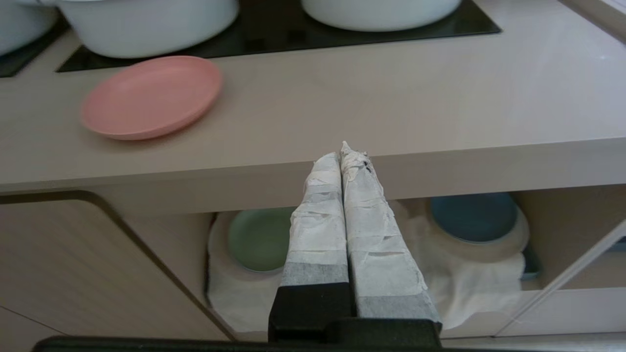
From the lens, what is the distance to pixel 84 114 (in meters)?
0.41

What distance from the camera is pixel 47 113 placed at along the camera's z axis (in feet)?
1.52

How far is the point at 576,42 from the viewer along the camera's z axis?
0.48m

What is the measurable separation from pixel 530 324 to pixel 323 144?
895 mm

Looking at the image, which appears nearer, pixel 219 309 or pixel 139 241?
pixel 139 241

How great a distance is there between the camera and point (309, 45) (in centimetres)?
53.3

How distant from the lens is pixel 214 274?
2.340ft

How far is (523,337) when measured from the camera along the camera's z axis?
3.100 feet

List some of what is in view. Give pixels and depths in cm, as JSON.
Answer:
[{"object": "green plate", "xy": [257, 240], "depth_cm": 76.2}, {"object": "blue plate", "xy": [472, 217], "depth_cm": 74.1}]

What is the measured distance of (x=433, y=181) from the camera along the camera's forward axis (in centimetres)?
38.5

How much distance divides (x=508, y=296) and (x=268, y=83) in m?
0.69

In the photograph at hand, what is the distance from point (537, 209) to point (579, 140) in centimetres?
40.9

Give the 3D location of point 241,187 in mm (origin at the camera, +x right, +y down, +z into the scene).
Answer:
(-89, 12, 382)

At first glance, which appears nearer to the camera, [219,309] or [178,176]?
[178,176]

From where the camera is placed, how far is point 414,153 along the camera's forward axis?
0.35 meters

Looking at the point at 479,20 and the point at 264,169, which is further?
the point at 479,20

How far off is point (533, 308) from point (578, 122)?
0.63m

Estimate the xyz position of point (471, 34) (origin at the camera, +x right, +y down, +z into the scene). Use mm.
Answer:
(260, -239, 517)
